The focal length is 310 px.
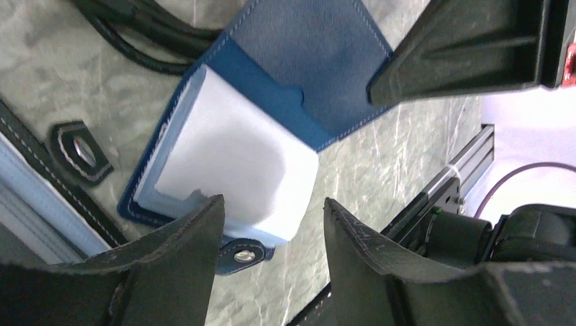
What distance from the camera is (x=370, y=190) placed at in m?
0.287

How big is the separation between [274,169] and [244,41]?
6.9 centimetres

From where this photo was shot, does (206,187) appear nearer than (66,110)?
No

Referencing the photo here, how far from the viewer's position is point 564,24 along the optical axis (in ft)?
0.431

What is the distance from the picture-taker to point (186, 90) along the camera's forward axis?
0.145 m

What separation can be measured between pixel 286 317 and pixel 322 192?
0.097 m

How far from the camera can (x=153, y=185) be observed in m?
0.133

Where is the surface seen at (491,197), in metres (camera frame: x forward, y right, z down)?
(0.593, 0.394, 0.068)

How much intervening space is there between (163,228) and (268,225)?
82mm

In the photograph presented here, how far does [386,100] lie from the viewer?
0.592 ft

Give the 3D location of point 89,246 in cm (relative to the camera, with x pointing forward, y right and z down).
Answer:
(12.3, -8.0, 3.4)

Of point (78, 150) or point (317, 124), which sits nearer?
point (78, 150)

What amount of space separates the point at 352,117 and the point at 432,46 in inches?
2.27

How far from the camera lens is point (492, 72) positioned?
163mm

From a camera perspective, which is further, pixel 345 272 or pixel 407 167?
pixel 407 167

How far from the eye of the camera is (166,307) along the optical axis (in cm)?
7.8

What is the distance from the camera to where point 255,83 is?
0.163 m
